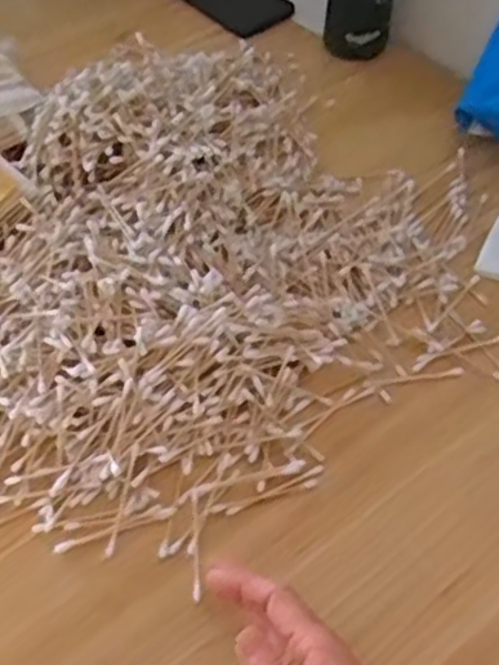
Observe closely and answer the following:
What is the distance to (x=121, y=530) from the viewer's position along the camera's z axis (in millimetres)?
491

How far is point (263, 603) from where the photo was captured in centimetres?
40.9

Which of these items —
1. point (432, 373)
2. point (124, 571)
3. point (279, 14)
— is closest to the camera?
point (124, 571)

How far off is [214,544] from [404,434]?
0.485 feet

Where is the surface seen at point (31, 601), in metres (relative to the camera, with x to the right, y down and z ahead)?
(-0.129, 0.159, 0.463)

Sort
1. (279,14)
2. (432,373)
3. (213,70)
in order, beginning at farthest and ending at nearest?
(279,14) → (213,70) → (432,373)

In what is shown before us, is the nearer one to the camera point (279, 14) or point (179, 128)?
point (179, 128)

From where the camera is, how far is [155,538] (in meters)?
0.49

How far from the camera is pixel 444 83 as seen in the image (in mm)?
754

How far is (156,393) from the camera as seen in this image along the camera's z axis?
520 millimetres

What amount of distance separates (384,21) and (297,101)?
111 millimetres

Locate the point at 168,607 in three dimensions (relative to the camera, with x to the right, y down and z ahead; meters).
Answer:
(-0.048, 0.163, 0.470)

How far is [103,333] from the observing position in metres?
0.55

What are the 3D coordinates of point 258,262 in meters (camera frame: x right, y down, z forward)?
(0.006, -0.052, 0.587)

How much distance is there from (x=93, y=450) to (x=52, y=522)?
5.2 centimetres

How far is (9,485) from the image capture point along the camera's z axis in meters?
0.50

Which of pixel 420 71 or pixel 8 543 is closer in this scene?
pixel 8 543

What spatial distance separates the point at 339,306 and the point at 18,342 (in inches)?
8.97

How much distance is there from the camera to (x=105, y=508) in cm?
50.0

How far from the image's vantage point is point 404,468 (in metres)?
0.53

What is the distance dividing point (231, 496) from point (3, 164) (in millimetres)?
328

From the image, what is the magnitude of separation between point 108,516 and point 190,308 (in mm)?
147

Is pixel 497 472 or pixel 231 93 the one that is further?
pixel 231 93
